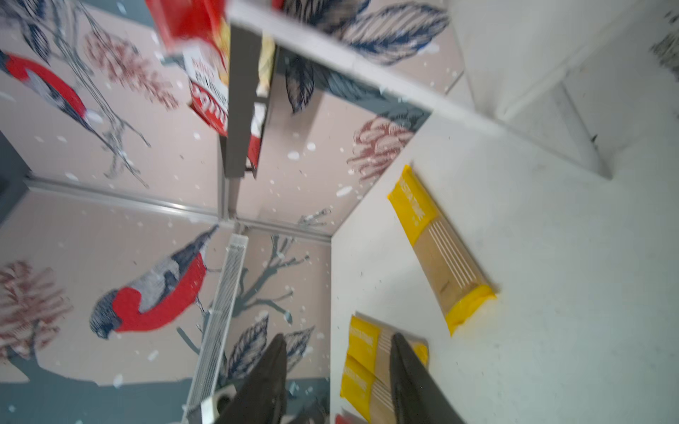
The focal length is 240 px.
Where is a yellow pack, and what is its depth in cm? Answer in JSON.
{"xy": [458, 283], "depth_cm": 33.4}
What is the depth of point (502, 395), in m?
0.278
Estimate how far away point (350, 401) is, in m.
0.543
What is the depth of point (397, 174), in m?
0.588
